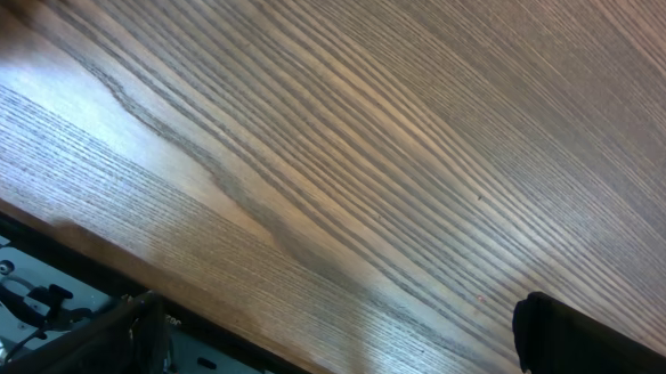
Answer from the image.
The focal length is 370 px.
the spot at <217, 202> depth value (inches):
10.7
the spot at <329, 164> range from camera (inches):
10.4
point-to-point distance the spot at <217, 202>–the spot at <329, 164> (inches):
3.4
